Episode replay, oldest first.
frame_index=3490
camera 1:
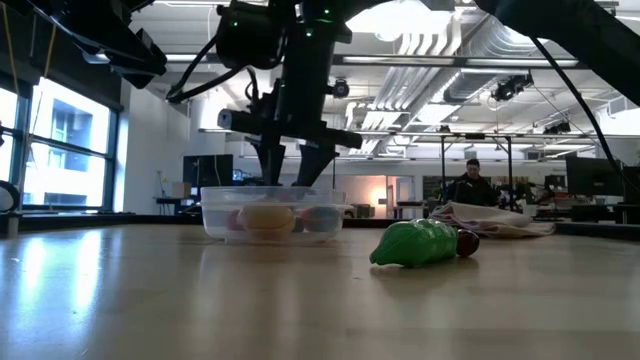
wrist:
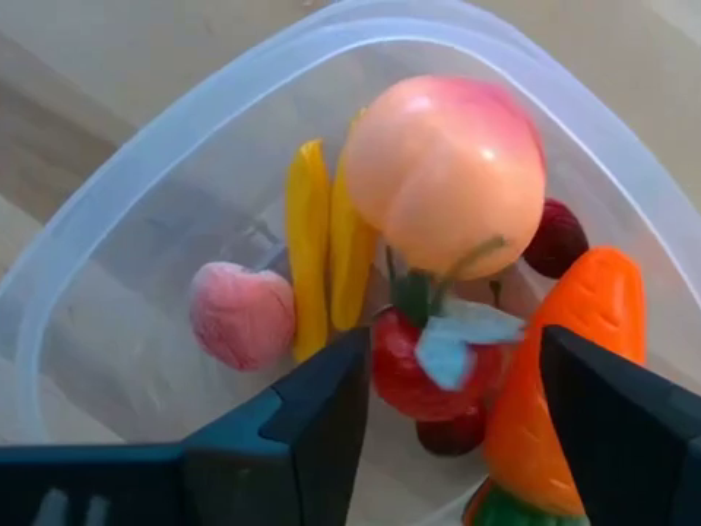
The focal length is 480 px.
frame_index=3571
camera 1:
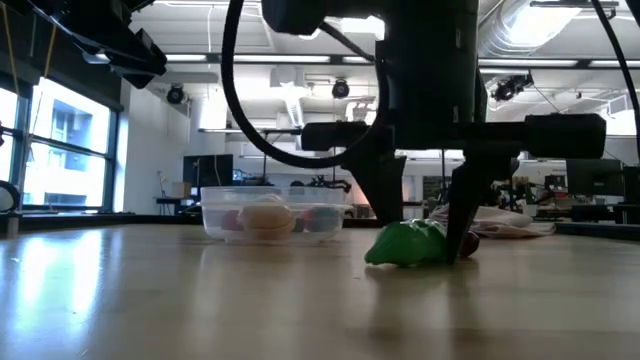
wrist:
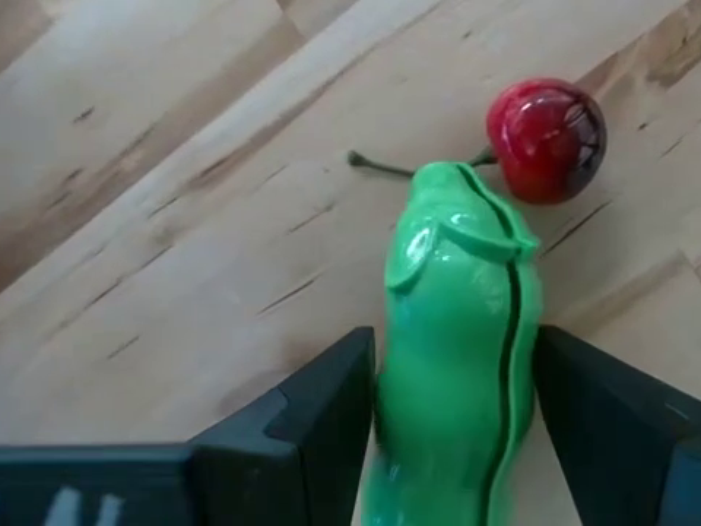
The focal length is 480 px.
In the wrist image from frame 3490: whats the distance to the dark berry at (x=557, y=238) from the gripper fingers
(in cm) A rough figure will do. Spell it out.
Five centimetres
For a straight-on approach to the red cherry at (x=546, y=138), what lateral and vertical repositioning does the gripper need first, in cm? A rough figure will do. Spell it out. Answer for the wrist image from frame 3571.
Right two centimetres, up five centimetres
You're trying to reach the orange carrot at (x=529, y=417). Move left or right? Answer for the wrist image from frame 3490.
Right
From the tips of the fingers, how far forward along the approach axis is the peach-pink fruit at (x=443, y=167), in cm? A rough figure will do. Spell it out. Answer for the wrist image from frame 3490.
One centimetre
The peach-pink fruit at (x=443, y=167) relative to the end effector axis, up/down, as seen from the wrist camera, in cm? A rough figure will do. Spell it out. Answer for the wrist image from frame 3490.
Up four centimetres
